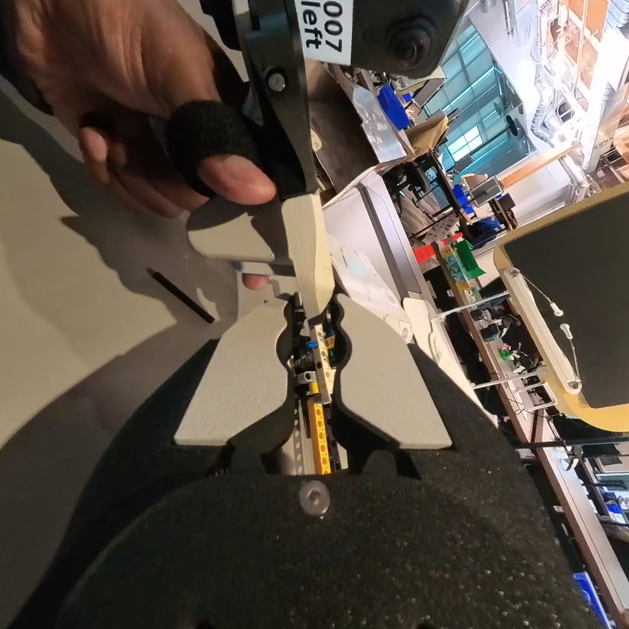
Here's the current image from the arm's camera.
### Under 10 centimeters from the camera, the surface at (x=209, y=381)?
yes

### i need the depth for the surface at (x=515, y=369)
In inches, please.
70.6 inches

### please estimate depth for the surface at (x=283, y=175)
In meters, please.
0.100 meters

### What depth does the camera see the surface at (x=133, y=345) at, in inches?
5.9 inches

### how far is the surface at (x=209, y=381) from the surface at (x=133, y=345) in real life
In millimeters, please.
100 millimeters

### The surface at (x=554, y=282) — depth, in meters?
0.428 meters

